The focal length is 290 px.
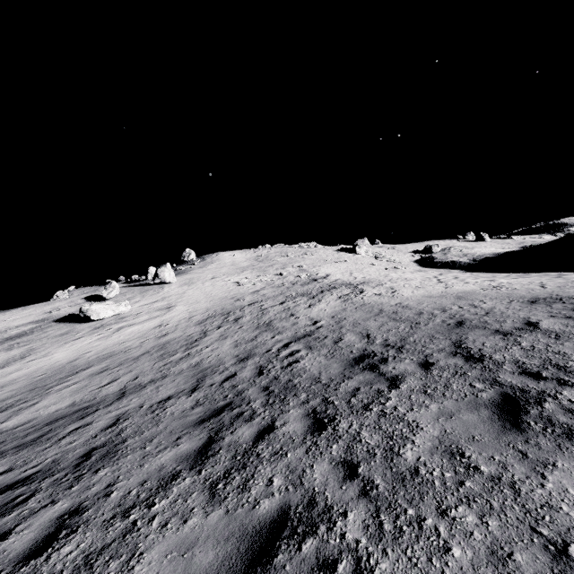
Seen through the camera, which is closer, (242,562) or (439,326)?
(242,562)

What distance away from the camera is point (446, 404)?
16.5 feet

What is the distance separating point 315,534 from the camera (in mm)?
3053

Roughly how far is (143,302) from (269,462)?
88.9 feet

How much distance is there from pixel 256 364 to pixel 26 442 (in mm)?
6507

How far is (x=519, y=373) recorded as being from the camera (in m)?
5.55

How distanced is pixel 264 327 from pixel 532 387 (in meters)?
11.4

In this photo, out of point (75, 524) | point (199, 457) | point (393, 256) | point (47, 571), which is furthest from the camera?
point (393, 256)

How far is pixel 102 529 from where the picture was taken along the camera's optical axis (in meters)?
3.81

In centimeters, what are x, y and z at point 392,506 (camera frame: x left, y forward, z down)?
(-117, 319, 244)

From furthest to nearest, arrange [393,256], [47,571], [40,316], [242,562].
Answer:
[393,256] > [40,316] > [47,571] > [242,562]

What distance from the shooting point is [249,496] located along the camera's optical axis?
3834 mm

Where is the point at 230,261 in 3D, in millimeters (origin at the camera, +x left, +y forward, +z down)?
(10413, 53312, -4748)

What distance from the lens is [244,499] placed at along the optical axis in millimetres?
3807

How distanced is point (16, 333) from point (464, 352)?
30405 millimetres

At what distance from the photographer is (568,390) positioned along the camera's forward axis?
15.4ft

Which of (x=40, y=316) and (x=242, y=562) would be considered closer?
(x=242, y=562)

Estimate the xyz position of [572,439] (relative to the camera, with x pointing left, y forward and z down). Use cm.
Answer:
(-360, 362, 191)

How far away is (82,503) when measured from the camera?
447 cm

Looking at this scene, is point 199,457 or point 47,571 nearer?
point 47,571

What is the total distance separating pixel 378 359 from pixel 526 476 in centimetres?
489

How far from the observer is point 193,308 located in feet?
77.4

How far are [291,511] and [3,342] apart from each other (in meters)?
27.3
